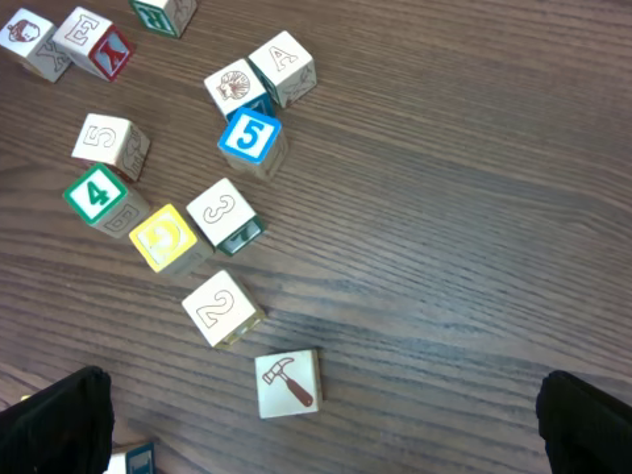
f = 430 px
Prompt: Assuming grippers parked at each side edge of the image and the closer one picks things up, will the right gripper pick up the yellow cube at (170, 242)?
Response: No

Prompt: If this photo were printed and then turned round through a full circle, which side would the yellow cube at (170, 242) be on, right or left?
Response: Left

